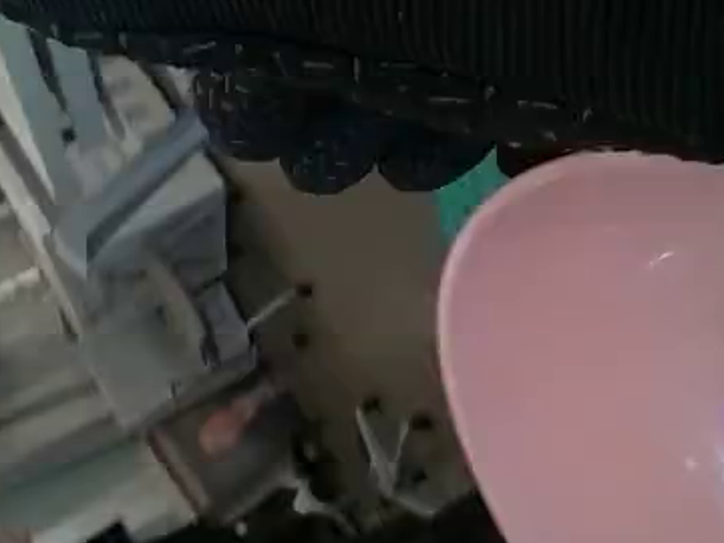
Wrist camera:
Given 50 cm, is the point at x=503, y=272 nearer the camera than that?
yes
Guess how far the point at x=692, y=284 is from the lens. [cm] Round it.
It's roughly 22 cm from the lens.
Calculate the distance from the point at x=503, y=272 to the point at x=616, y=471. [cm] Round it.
My estimate is 8 cm.
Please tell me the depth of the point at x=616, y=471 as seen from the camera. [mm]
I'd say 251 mm.
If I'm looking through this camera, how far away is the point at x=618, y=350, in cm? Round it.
23 cm.
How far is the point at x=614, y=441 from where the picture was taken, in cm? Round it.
25 cm or so.
